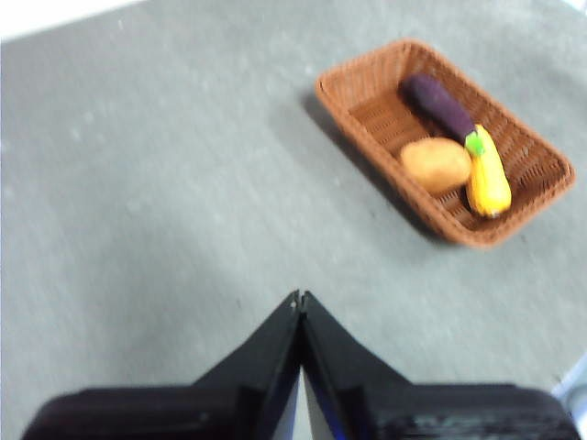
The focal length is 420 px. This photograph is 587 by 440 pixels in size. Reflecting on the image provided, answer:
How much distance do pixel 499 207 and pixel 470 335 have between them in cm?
15.1

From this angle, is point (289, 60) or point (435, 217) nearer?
point (435, 217)

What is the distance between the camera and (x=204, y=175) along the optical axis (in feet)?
1.695

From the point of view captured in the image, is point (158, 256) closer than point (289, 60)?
Yes

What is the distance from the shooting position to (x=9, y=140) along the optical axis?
20.35 inches

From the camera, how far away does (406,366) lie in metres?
0.414

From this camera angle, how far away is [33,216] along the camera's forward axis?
464mm

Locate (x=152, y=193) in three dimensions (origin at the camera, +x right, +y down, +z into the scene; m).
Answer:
(-0.175, -0.032, 0.495)

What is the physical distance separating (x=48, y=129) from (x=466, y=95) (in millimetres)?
546

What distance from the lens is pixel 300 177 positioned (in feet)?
1.728

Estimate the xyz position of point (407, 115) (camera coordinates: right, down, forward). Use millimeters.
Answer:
(154, -152, 598)

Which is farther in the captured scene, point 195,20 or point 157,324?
point 195,20

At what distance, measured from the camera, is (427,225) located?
49.8cm

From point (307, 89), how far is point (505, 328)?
16.17 inches

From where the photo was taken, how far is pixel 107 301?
0.420 metres

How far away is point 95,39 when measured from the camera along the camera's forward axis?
631mm

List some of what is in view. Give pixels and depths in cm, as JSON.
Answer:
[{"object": "purple eggplant", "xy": [439, 103], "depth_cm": 54.6}, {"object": "yellow vegetable", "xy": [488, 177], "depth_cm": 48.8}, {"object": "brown potato", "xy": [436, 164], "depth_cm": 48.4}, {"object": "brown woven basket", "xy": [367, 104], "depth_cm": 60.1}]

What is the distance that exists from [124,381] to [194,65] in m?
0.450
